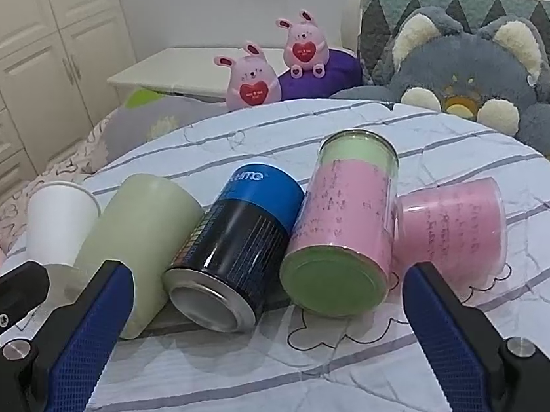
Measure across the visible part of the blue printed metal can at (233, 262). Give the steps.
True span ≈ 12.2 cm
Opposite edges: (194, 321), (292, 177)
Apparent span = √((292 − 194)² + (321 − 177)²) = 174 px
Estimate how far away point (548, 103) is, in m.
0.72
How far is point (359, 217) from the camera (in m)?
0.23
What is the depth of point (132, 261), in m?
0.24
